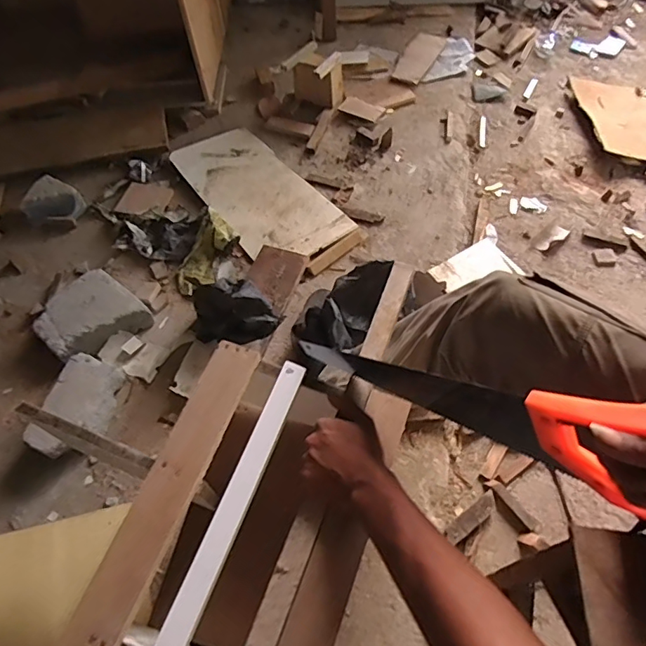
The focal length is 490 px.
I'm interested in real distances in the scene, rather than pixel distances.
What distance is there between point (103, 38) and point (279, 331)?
1.238m

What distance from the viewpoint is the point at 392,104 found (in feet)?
4.977

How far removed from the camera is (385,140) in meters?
1.416

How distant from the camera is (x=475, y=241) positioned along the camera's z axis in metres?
1.260

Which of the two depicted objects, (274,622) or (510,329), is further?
(510,329)

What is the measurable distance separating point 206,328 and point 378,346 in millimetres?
536

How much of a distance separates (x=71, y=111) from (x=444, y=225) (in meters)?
1.160

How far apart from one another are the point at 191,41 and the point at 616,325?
1.403 m

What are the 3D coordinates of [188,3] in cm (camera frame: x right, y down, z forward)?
(-37.9, -90.2, 139.1)

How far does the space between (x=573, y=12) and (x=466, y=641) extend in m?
2.159

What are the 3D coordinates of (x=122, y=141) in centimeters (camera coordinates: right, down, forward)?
(-58.0, -52.5, 142.7)

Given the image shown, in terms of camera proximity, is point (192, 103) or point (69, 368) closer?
point (69, 368)

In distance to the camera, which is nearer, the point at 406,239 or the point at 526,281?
the point at 526,281

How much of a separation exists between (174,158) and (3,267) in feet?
1.742

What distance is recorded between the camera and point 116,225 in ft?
4.190

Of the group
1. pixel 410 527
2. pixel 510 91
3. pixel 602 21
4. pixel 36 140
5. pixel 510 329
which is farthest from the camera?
pixel 602 21

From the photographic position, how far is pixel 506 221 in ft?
4.274

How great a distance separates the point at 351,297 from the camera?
0.996 meters

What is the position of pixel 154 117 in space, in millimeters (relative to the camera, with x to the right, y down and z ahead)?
(-506, -618, 1485)

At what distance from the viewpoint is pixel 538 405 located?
1.306ft

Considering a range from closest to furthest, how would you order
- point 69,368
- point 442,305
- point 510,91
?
point 442,305 → point 69,368 → point 510,91

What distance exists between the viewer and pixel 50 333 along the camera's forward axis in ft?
3.440

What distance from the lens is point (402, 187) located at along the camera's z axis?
130.8cm
